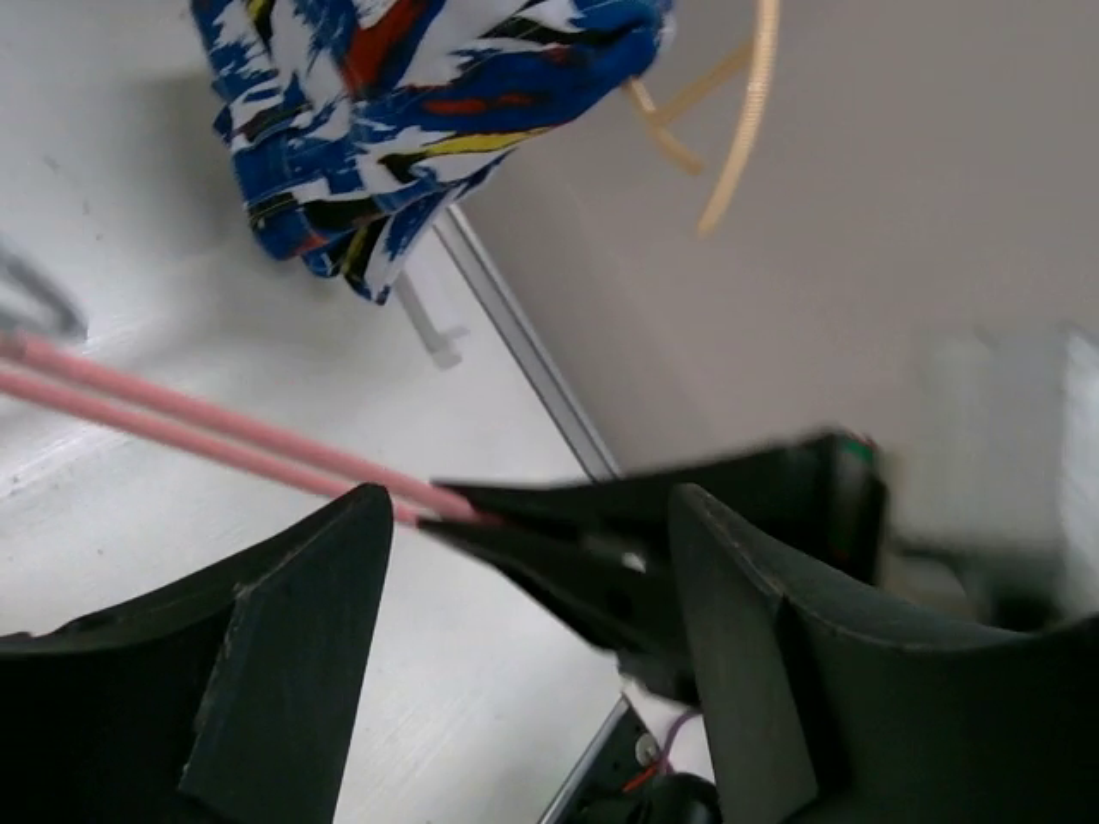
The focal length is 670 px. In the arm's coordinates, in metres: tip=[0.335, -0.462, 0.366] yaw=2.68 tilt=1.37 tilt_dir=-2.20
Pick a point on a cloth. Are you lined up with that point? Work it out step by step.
Cloth: at (371, 110)
Where the gripper would land, going straight down: (160, 635)
Offset right in the image ≈ 0.002 m
Offset up in the image ≈ 0.245 m
Image right, in the arm's axes = (cos(yaw), sin(yaw)) = (cos(2.68), sin(2.68)) = (-0.895, 0.445)
Image up, in the arm's axes = (-sin(yaw), cos(yaw)) = (-0.445, -0.895)
Move = offset right · image right + offset up · image up = 0.002 · (-0.895, 0.445) + 0.245 · (-0.445, -0.895) = (-0.111, -0.218) m
New position = tip + move = (0.335, -0.462) + (-0.111, -0.218) = (0.224, -0.680) m
Distance to move = √((-0.111)² + (-0.218)²) = 0.245 m
Lined up (within 0.02 m)? 0.245 ≥ 0.02, so no
